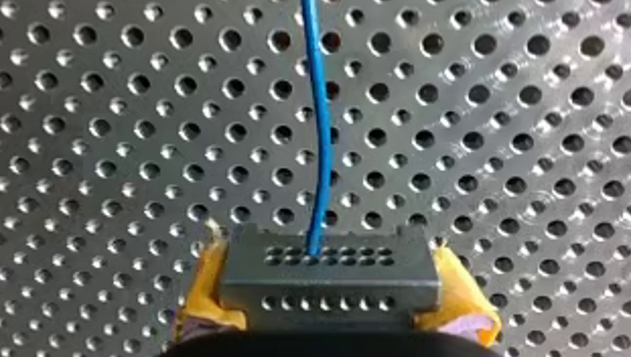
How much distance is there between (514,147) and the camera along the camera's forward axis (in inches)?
10.13

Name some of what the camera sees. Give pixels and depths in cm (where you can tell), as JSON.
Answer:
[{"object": "perforated table", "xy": [546, 122], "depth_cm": 25.0}, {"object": "grey connector", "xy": [329, 270], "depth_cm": 11.5}, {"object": "blue cable", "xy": [319, 122]}]

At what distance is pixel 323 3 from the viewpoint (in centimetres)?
23.7

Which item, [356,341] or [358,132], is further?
[358,132]

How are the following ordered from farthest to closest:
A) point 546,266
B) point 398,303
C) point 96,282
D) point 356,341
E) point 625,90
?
point 96,282
point 546,266
point 625,90
point 398,303
point 356,341

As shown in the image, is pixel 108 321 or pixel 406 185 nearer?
pixel 406 185

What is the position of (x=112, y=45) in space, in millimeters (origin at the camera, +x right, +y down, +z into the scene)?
(-83, -55, 253)

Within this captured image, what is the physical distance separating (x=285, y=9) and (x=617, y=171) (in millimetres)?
153

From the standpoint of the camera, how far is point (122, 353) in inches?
12.72

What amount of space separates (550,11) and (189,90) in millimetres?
149

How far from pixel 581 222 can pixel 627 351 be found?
0.252 ft

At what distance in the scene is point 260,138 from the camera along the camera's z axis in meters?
0.264

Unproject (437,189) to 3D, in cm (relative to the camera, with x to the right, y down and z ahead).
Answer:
(5.3, 0.5, 26.6)

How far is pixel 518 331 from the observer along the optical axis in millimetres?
293

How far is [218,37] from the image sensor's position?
24.7cm

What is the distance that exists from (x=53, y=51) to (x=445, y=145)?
168mm

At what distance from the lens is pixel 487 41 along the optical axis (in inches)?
9.43

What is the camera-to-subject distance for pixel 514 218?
0.880ft
